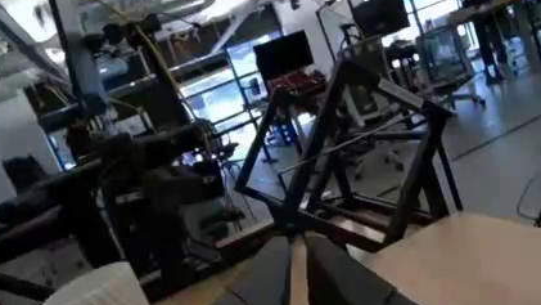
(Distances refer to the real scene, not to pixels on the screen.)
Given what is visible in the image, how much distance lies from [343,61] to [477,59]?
4.289 meters

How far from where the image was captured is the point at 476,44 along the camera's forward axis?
4.229 metres

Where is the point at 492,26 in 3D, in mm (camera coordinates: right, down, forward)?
(2153, -1216, 4193)

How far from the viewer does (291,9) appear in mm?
4663

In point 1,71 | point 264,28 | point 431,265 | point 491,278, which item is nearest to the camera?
point 491,278

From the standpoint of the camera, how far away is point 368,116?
548mm

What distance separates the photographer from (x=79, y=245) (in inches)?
37.36

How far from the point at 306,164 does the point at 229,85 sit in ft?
12.930

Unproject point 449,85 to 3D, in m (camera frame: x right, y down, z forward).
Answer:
(1.774, -0.659, 4.261)

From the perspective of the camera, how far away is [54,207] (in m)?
0.919

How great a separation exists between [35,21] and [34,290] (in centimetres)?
358.4

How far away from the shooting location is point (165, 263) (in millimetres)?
740

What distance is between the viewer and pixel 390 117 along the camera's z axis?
0.550 metres

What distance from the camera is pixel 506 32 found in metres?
4.162

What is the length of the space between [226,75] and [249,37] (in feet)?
1.703

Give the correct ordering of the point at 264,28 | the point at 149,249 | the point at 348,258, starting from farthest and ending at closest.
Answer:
the point at 264,28 > the point at 149,249 > the point at 348,258

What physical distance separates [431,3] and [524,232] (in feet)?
14.420

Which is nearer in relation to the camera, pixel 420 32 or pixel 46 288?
pixel 46 288

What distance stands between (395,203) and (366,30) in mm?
3478

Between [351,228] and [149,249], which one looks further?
[149,249]

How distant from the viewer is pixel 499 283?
1.143ft

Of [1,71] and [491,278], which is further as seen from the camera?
[1,71]

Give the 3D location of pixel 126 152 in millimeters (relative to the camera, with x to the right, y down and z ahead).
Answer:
(-224, 0, 641)
